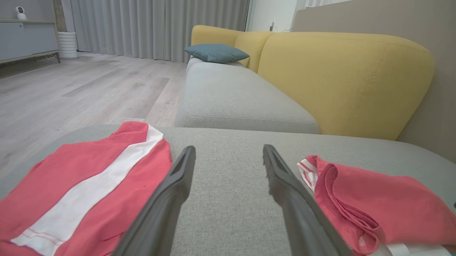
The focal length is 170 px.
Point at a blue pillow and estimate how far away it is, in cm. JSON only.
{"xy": [212, 52], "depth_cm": 154.0}
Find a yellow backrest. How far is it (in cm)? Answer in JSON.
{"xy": [355, 76], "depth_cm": 59.4}
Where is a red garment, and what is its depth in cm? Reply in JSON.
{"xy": [382, 209], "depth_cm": 21.6}
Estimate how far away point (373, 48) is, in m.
0.556
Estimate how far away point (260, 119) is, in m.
0.624
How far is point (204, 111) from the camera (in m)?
0.601
